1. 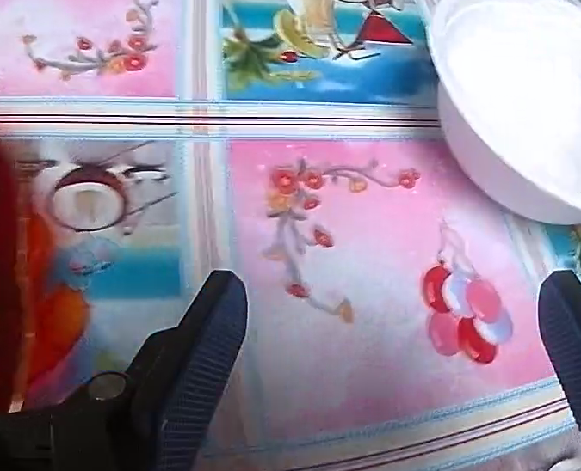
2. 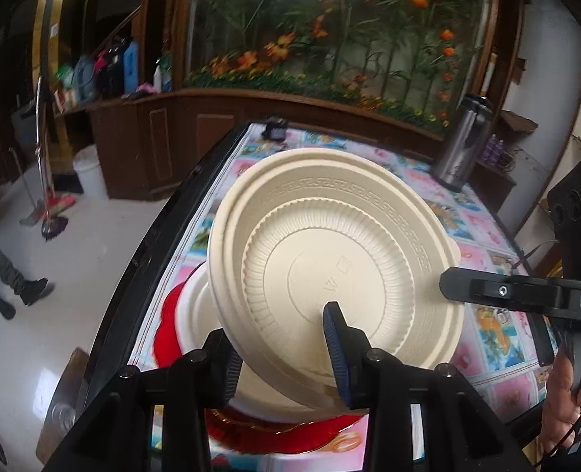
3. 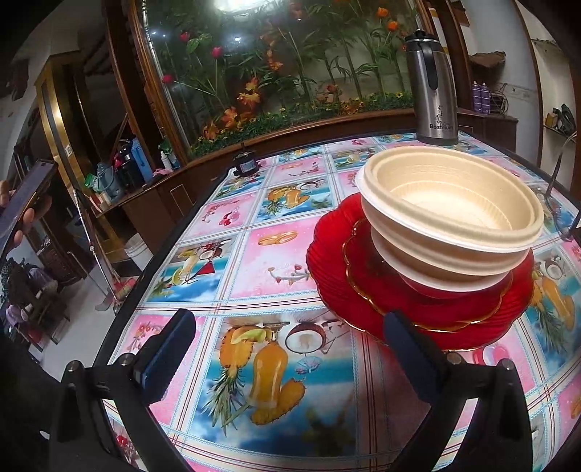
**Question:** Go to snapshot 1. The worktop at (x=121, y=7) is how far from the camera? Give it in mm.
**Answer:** ~253 millimeters

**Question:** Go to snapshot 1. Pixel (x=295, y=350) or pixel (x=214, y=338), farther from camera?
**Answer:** pixel (x=295, y=350)

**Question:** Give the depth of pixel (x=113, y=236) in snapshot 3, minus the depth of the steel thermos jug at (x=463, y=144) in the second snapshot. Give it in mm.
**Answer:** 1073 millimeters

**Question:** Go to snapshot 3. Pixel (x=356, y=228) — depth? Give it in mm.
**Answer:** ~218 millimeters

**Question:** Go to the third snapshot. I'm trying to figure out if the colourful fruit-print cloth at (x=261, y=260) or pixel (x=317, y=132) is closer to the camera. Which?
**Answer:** the colourful fruit-print cloth at (x=261, y=260)

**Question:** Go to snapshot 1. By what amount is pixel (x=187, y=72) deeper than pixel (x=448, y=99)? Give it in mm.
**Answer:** ~38 millimeters

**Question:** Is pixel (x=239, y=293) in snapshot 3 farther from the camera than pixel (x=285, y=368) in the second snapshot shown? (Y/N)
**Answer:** Y

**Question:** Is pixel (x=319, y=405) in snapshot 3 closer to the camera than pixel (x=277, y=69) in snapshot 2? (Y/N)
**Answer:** Y

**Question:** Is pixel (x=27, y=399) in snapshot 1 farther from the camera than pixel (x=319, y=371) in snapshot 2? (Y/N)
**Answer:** Y

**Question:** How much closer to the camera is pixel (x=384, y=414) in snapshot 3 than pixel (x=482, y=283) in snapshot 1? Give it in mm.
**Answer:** 113 millimeters

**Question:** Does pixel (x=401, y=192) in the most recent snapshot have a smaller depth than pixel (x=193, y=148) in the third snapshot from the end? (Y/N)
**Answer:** Y

